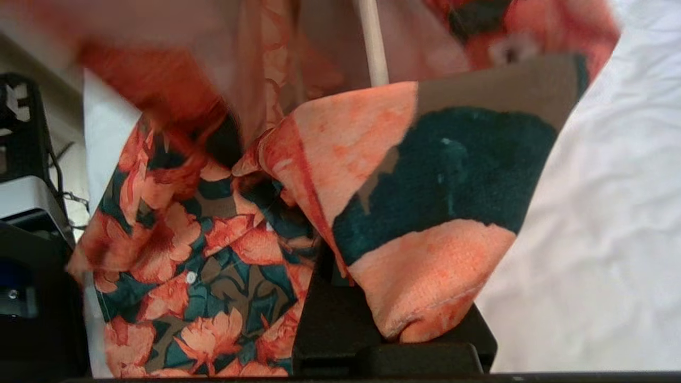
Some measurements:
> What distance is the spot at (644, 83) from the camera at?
Around 38.1 centimetres.
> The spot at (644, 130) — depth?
36.1 centimetres from the camera.
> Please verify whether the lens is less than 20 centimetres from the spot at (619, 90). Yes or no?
No
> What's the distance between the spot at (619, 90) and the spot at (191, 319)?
About 53.7 centimetres apart.
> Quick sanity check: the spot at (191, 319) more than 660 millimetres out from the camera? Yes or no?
No
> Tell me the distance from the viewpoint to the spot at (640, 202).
Maybe 33.5 centimetres.
